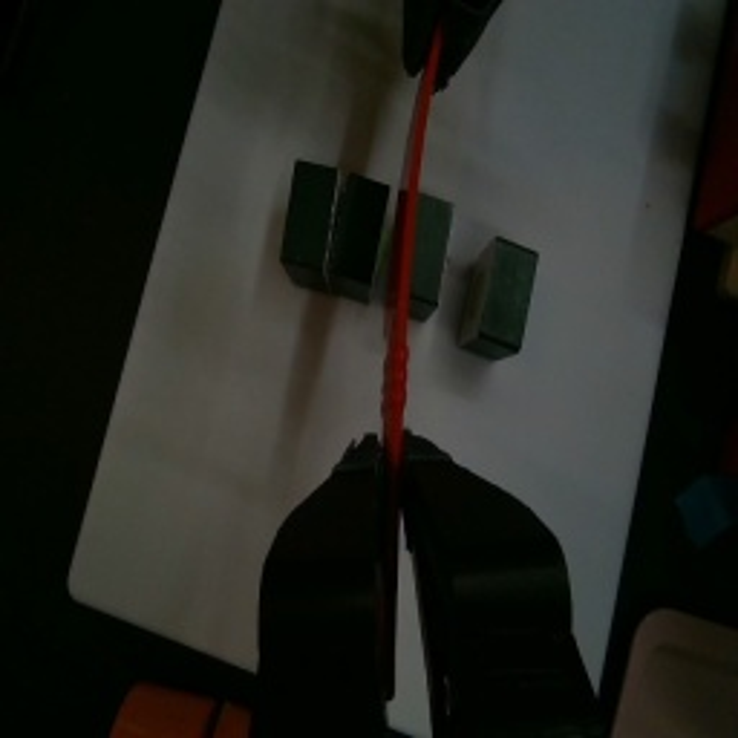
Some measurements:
How far does the spot at pixel 53,425 lie from the point of view of this shot? Use mm. Roughly is fine. Say it as you would aloud.

Two hundred nine millimetres.

Tell me the distance between the spot at pixel 255,197 and the spot at pixel 53,425. Use mm. Roughly is fine. Say it as you would aloud.

One hundred twenty-four millimetres.

Is the spot at pixel 468,511 or is the spot at pixel 266,64 the farther one from the camera?

The spot at pixel 266,64.

How far is the spot at pixel 468,511 away from the spot at pixel 684,635? Use mm. Roughly is fine. Say it as you would aloud.

Two hundred one millimetres.

What distance separates the spot at pixel 255,197 from the camera? Use mm. Roughly is fine. Say it as you would aloud.

Two hundred twenty millimetres.

Guess how far the spot at pixel 511,41 is from the lens. Use mm. Roughly is fine. Say it as you would aloud.

Two hundred thirty-two millimetres.

How far does the spot at pixel 402,79 sit from the spot at pixel 511,41? Use mm. Roughly is fine. Say it as you would aloud.

Sixty millimetres.

